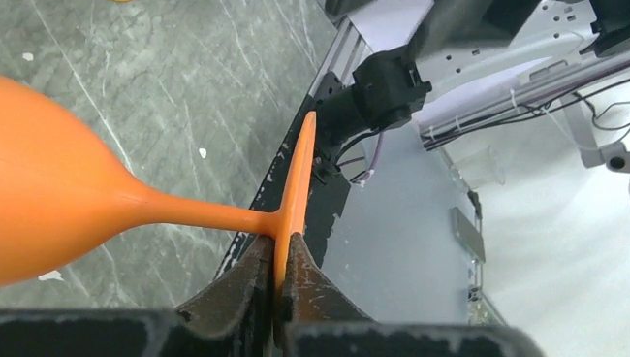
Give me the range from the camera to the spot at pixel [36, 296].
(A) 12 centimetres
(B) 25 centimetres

(B)

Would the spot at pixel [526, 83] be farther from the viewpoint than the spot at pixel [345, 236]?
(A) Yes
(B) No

(A)

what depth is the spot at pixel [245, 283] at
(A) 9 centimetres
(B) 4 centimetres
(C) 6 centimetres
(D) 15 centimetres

(A)

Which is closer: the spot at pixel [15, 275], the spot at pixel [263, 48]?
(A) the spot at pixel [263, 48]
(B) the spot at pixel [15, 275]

(B)

